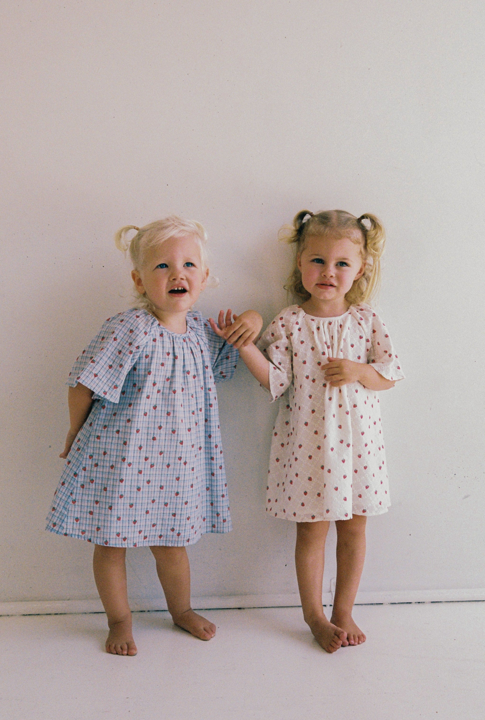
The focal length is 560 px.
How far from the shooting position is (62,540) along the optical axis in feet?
4.61

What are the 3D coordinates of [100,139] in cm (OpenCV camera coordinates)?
(-34, -53, 133)

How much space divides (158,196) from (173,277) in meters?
0.26

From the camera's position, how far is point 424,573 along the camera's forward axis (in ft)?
4.85

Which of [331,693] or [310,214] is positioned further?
[310,214]

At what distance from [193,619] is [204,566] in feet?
0.49

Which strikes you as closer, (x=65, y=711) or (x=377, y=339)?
(x=65, y=711)

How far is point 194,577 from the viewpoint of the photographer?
4.70 ft

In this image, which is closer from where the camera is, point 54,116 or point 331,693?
point 331,693

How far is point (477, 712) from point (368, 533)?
48 cm

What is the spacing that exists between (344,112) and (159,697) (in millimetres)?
1357

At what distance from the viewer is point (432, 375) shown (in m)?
1.45

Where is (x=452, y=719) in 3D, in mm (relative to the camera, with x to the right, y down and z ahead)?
(383, 656, 1017)

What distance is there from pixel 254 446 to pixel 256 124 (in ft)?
2.61

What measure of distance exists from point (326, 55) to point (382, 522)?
46.5 inches

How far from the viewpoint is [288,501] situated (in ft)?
4.23

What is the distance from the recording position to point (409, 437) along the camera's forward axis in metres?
1.46

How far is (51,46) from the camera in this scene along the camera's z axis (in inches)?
51.4

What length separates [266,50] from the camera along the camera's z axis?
52.6 inches

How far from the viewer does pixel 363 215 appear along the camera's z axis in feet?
4.35

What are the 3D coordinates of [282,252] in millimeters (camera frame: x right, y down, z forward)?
(100, -269, 1395)
